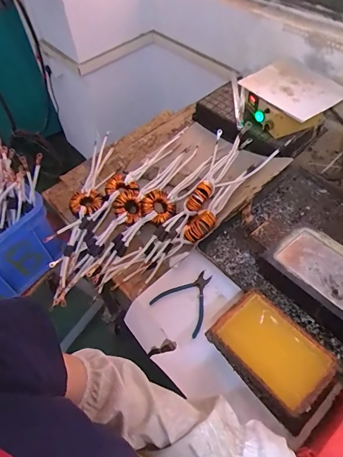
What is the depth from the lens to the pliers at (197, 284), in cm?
75.6
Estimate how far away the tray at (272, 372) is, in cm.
64.0
